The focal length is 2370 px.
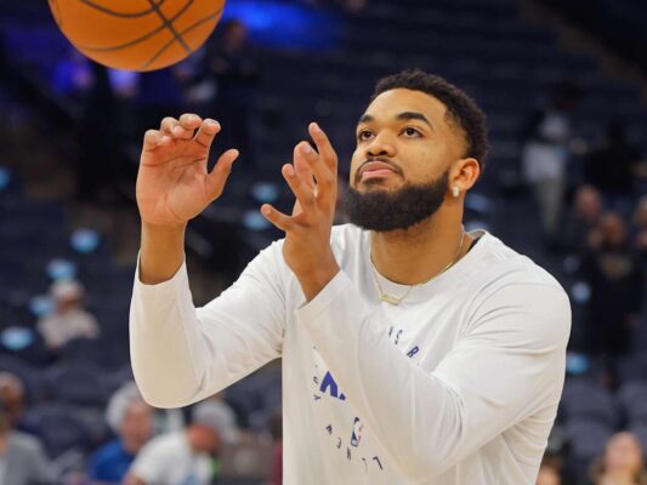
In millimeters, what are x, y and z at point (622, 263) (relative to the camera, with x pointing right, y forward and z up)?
(2609, 20714, -186)

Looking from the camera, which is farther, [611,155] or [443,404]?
[611,155]

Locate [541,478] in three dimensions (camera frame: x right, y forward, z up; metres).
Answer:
(1.22, 13.20, -1.31)

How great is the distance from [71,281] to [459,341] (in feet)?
49.5

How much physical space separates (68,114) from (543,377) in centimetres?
1931

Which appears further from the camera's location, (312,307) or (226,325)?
(226,325)

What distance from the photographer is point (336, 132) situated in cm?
2388

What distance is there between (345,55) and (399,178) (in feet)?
76.2

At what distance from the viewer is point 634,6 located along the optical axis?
33.1m

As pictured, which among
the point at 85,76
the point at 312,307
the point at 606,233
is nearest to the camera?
the point at 312,307

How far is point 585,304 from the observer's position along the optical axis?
20.9 metres

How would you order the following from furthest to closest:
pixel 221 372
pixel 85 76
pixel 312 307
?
pixel 85 76
pixel 221 372
pixel 312 307

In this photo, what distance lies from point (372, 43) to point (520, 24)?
3205mm

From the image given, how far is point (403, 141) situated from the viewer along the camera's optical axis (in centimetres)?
556

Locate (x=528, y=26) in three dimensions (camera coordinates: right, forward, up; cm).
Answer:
(273, 3161, 289)

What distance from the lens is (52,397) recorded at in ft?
56.1

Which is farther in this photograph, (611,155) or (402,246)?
(611,155)

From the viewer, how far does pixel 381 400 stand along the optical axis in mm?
4680

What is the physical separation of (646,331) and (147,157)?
1662 cm

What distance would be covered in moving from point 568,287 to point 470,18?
9.94m

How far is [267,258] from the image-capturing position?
604cm

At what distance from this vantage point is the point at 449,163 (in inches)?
225

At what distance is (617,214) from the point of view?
79.4 feet
